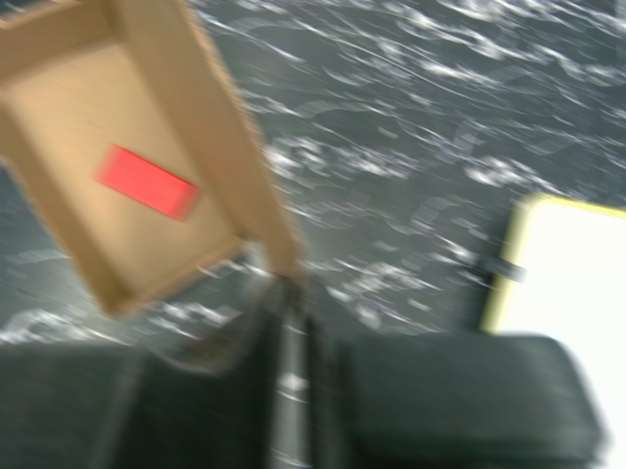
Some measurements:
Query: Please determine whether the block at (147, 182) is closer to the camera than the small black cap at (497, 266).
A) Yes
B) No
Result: A
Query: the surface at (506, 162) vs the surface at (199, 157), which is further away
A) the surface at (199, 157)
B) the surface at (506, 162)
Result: B
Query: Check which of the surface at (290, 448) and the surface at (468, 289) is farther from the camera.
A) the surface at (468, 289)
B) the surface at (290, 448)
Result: A
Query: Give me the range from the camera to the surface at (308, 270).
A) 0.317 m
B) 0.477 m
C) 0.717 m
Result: A
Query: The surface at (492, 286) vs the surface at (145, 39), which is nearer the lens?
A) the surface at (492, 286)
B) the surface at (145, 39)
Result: B
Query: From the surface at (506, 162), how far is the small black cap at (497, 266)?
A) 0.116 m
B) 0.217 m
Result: A
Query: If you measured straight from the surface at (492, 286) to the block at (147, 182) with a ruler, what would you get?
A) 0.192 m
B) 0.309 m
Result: B
